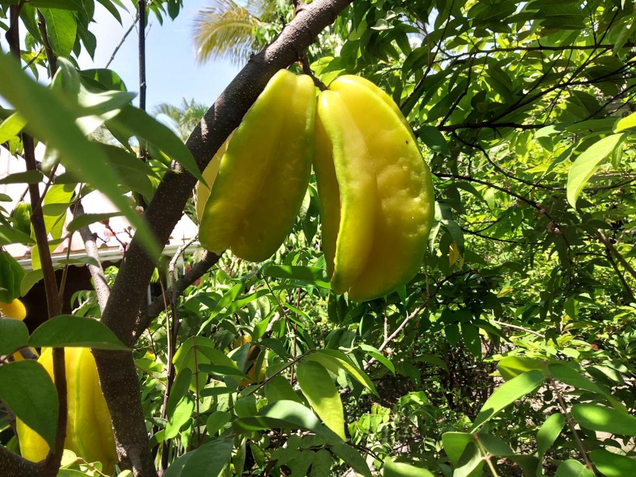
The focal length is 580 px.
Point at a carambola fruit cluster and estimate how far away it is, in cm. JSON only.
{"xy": [344, 177], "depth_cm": 30.4}
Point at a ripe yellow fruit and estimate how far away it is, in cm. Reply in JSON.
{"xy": [369, 190], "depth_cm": 30.8}
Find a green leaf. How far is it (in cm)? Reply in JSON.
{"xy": [285, 420], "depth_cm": 30.0}
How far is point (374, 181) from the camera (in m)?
0.314
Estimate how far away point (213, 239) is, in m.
0.321
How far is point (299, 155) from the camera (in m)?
0.315
